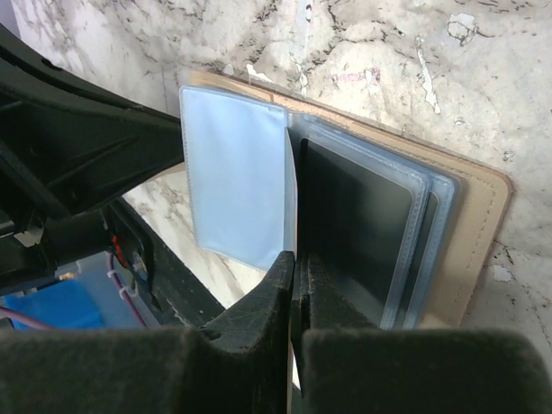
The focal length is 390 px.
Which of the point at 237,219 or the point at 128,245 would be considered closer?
the point at 237,219

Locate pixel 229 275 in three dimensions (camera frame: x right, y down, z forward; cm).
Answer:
(-3.1, 4.7, 26.8)

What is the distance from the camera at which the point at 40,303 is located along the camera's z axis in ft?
2.449

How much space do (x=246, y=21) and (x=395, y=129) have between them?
0.089 meters

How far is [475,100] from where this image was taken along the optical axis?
0.105 meters

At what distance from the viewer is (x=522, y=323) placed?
0.369 feet

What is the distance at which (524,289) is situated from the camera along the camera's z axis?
109 millimetres

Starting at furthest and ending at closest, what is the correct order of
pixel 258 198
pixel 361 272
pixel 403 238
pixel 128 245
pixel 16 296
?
pixel 16 296 > pixel 128 245 > pixel 258 198 > pixel 361 272 > pixel 403 238

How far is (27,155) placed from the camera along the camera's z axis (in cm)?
18.9

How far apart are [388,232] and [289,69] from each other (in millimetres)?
79

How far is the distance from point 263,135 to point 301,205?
1.40 inches

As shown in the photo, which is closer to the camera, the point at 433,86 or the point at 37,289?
the point at 433,86

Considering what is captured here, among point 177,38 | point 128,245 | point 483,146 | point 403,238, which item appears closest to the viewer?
point 483,146

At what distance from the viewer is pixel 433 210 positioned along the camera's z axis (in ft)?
0.385

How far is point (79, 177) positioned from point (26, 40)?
40.8 cm

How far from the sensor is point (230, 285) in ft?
0.890

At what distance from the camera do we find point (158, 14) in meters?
0.233

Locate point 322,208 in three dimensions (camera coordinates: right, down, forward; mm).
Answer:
(19, 1, 156)

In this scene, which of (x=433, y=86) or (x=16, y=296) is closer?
(x=433, y=86)

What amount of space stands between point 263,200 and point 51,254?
0.301 metres

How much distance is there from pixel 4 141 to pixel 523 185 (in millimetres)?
203

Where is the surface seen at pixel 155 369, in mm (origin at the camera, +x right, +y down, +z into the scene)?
(-10, 13, 32)

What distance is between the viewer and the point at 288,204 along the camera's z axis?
17.7 centimetres
